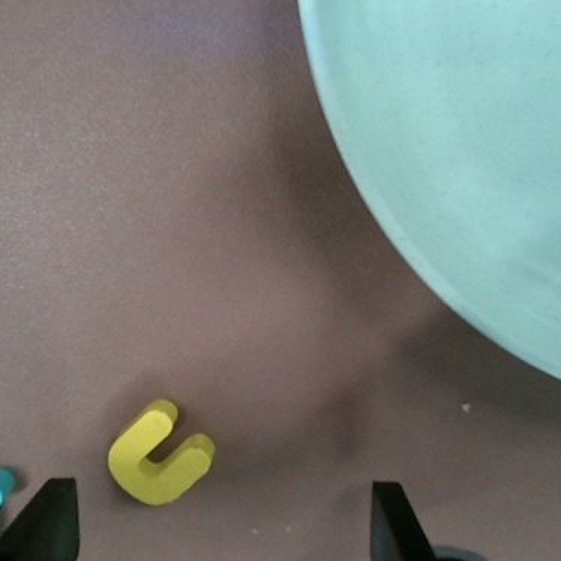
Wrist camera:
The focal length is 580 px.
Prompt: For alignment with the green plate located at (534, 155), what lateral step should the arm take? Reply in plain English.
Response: The arm's lateral step to align the jaws with the green plate located at (534, 155) is 0.075 meters to the right.

